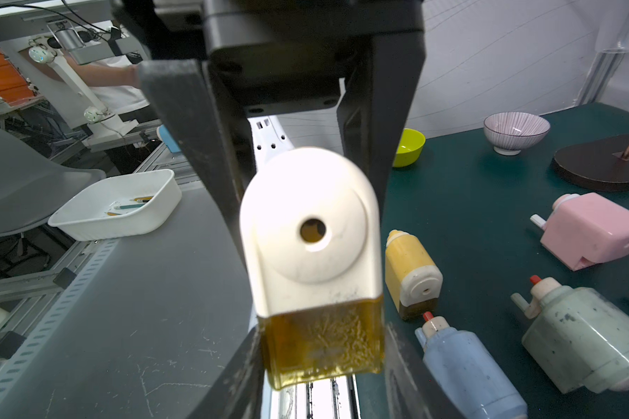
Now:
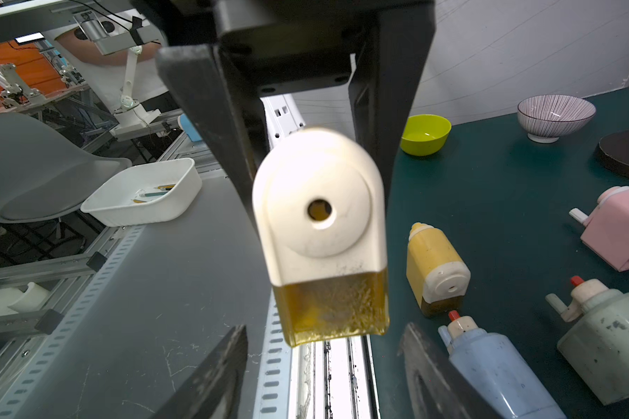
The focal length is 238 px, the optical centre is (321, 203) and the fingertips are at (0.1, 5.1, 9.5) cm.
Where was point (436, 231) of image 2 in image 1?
[411, 238]
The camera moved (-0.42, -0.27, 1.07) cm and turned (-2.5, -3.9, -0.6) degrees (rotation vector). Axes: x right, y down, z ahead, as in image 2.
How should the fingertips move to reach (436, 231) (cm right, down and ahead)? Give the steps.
Match in image 1: (411, 238)
Lens distortion: small
With the camera's turn undone = (411, 238) rotated by (2.5, 3.9, 0.6) degrees = (429, 229)
Disparity in x = 429 − 436 = -7 px, too small to triangulate
Depth by eye ≈ 28.5 cm
Right of the camera ≈ 13.7 cm
Down from the camera ≈ 3.2 cm
Offset = (right, down, depth) − fingertips = (13.7, 3.2, 28.5) − (0.1, 5.1, 9.5) = (13.6, -1.9, 19.0) cm
Would the fingertips close on that exact spot? no
